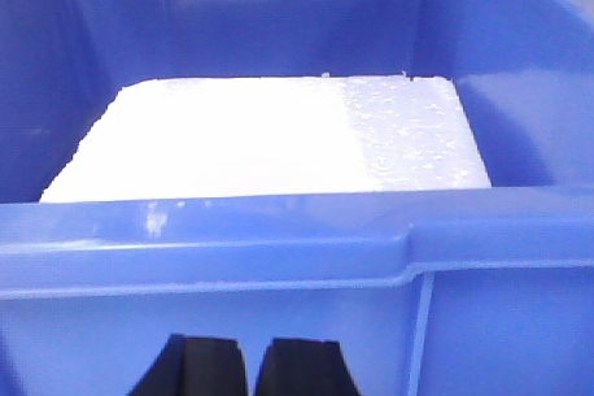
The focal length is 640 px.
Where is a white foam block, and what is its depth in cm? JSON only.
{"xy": [263, 133], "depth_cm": 41.2}
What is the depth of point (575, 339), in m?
0.20
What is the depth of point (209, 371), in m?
0.11
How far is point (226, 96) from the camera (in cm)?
46.0
